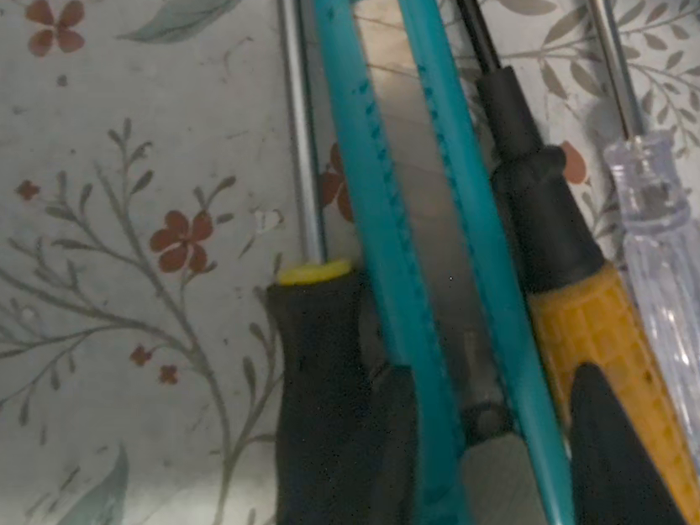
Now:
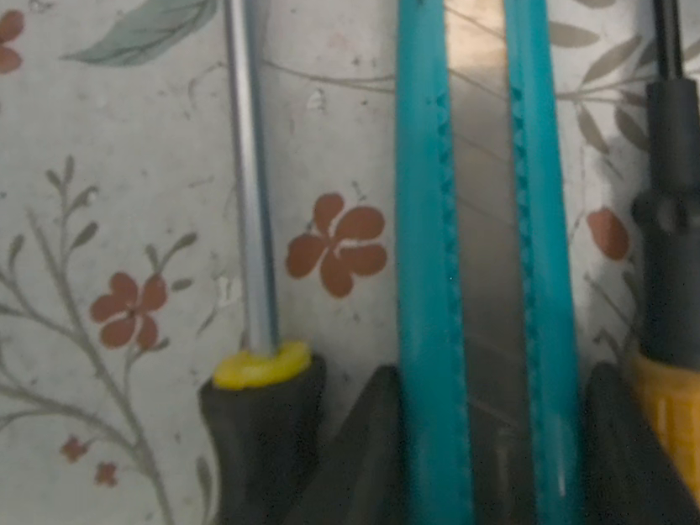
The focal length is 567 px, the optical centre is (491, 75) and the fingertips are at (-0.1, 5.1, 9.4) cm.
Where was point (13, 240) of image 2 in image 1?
[83, 188]
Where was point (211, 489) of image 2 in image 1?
[257, 378]
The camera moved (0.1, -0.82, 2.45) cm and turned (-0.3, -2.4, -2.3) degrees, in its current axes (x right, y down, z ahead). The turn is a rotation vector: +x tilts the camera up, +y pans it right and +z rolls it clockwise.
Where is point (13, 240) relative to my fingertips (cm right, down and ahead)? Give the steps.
Match in image 1: (83, 188)
Lens distortion: small
Without the rotation = (83, 188) rotated by (0.3, 2.4, 2.3) degrees = (114, 166)
Shift in x = 114 - 13 = 101 px
Pixels from centre = 114 - 491 = -377 px
Depth = (focal length * move right - pixels from centre * move ahead) / shift = (567 * 0.1 - (-377) * 2.45) / 101 = (56.7 - (-923.65)) / 101 = 980.35 / 101 = 9.7 cm
Right of the camera ~ -8.2 cm
Down from the camera ~ 2.6 cm
Offset = (right, down, depth) - fingertips = (-8.2, 2.6, 9.7) - (-0.1, 5.1, 9.4) = (-8.1, -2.5, 0.3) cm
Would the fingertips close on that exact spot? no
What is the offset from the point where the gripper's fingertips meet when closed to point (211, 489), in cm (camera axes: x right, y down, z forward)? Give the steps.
Match in image 1: (257, 378)
Lens distortion: small
Without the rotation = (257, 378) rotated by (0.3, 2.4, 2.3) degrees = (273, 360)
Shift in y = 360 - 489 = -129 px
Pixels from centre = 360 - 75 = 285 px
Depth = (focal length * move down - pixels from centre * move ahead) / shift = (567 * (-0.82) - 285 * 2.45) / (-129) = (-464.94 - 698.25) / (-129) = -1163.19 / (-129) = 9.0 cm
Right of the camera ~ -4.5 cm
Down from the camera ~ 6.2 cm
Offset = (right, down, depth) - fingertips = (-4.5, 6.2, 9.0) - (-0.1, 5.1, 9.4) = (-4.4, 1.1, -0.4) cm
Would the fingertips close on that exact spot? maybe
